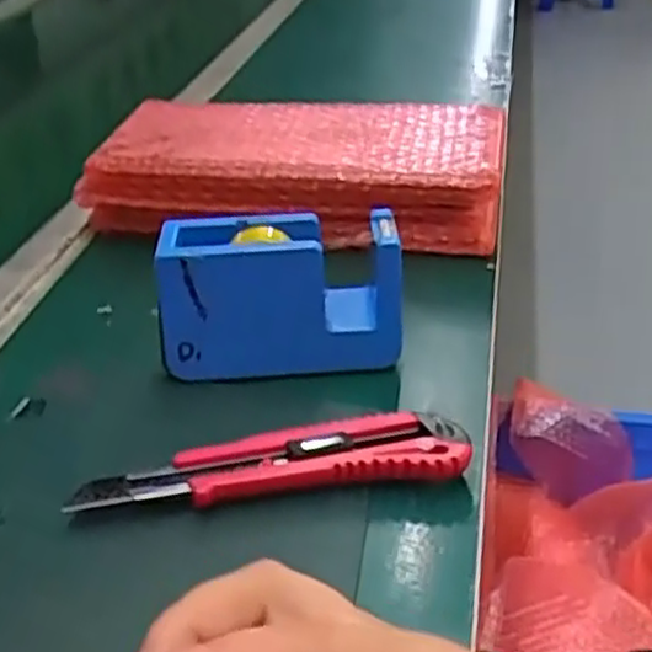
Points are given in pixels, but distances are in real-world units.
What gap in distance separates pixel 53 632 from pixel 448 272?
352mm

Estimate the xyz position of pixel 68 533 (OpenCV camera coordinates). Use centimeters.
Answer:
(-11.4, 9.2, 39.9)

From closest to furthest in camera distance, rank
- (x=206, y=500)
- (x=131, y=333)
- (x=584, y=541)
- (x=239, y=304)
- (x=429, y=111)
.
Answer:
(x=206, y=500)
(x=239, y=304)
(x=131, y=333)
(x=429, y=111)
(x=584, y=541)

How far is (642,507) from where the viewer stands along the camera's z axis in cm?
101.0

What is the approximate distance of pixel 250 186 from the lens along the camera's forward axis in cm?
61.6

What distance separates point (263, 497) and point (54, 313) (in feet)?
0.783

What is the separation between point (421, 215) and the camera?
1.985 feet

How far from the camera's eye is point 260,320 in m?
0.481

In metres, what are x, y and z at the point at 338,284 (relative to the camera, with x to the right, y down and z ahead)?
(0.008, -0.024, 0.524)

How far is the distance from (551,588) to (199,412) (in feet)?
1.529

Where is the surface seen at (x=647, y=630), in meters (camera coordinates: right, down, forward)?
(0.290, 0.275, 0.820)

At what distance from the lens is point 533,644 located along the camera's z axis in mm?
803

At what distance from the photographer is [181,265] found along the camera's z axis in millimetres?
461

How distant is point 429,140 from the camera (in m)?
0.617

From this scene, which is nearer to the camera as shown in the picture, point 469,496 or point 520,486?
point 469,496

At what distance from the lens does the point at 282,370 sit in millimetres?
496

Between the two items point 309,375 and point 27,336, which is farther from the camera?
point 27,336

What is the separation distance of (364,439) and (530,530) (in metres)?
0.668

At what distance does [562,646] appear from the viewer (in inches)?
31.84

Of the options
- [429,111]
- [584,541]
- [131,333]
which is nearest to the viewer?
[131,333]

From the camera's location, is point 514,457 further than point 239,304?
Yes

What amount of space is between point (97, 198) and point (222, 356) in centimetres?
21.2

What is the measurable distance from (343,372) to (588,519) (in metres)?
0.629
